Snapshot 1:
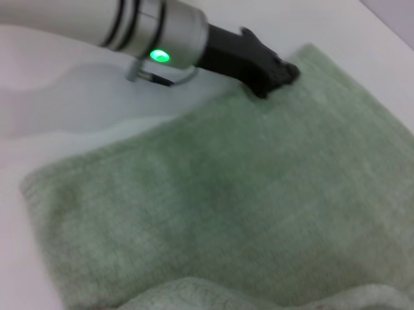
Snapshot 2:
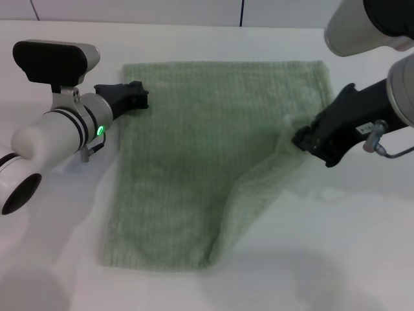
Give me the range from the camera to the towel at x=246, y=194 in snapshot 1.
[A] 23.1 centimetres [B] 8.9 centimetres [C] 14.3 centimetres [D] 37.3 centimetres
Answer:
D
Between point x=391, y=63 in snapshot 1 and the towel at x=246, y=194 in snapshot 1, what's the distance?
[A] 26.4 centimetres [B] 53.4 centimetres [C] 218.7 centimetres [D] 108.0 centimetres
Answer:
A
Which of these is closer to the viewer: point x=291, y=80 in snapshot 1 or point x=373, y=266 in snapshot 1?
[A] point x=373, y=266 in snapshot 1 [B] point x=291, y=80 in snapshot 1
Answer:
A
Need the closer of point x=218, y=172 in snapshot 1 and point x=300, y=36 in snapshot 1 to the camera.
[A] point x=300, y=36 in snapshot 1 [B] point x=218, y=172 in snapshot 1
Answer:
B
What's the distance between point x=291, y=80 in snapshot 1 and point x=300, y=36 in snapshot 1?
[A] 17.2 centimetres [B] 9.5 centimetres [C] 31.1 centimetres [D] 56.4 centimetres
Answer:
B
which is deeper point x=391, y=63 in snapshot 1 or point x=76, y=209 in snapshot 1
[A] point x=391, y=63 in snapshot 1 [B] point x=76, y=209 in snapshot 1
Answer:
A
